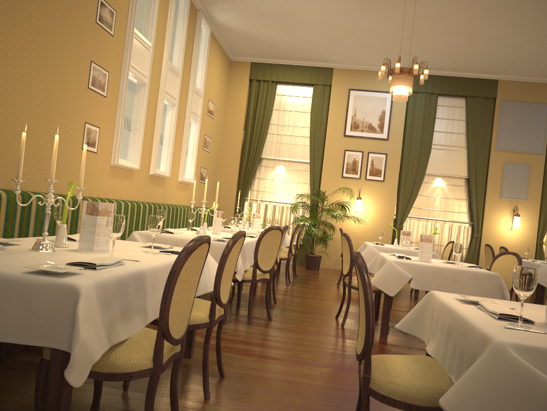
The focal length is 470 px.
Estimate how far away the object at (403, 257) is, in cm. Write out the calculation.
Endpoints: (396, 256), (411, 258)
Actual span ≈ 15.6 cm
Span in pixels = sqrt((411 - 396)^2 + (258 - 256)^2) = 15 px
Depth = focal length * actual span / span in pixels = 470 * 15.6 / 15 = 488.8 cm
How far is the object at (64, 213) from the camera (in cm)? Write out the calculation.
Endpoints: (73, 181), (55, 247)
Actual span ≈ 38.8 cm
Span in pixels = sqrt((73 - 55)^2 + (247 - 181)^2) = 68 px
Depth = focal length * actual span / span in pixels = 470 * 38.8 / 68 = 268.2 cm
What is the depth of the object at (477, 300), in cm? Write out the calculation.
Endpoints: (461, 297), (499, 302)
Actual span ≈ 19.0 cm
Span in pixels = sqrt((499 - 461)^2 + (302 - 297)^2) = 38 px
Depth = focal length * actual span / span in pixels = 470 * 19.0 / 38 = 235.0 cm
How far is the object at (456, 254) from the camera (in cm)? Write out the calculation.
Endpoints: (458, 243), (456, 265)
Actual span ≈ 21.7 cm
Span in pixels = sqrt((458 - 456)^2 + (265 - 243)^2) = 22 px
Depth = focal length * actual span / span in pixels = 470 * 21.7 / 22 = 463.6 cm
